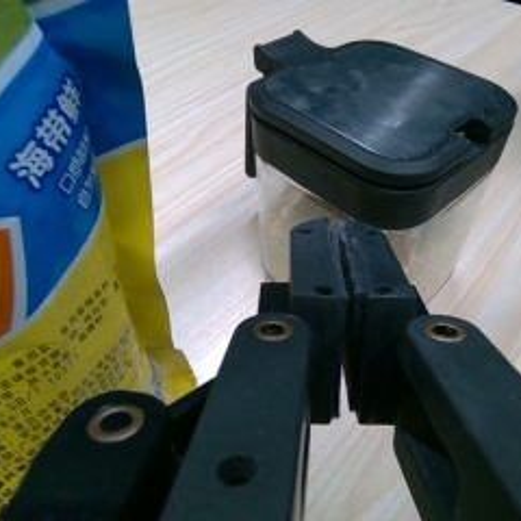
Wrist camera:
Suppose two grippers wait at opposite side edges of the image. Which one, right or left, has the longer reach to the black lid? left
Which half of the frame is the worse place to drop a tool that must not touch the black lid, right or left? right
